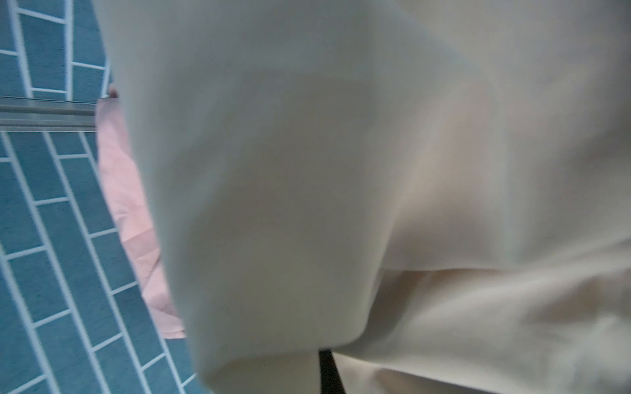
Q: Given 0.2 m, is the surface at <89, 177> nearer the camera than that?
A: nope
Q: How far is it from the surface at <64, 216> over to the surface at <84, 73> (meters)?
A: about 0.216 m
Q: Please report the distance between the lens and the surface at <64, 216>. Give it in meters.
A: about 0.355 m
Q: The surface at <106, 300> from the surface at <178, 350>, distance (meters)?
A: about 0.146 m
Q: closest to cam between the surface at <106, 300> and the surface at <84, 73>?
A: the surface at <84, 73>
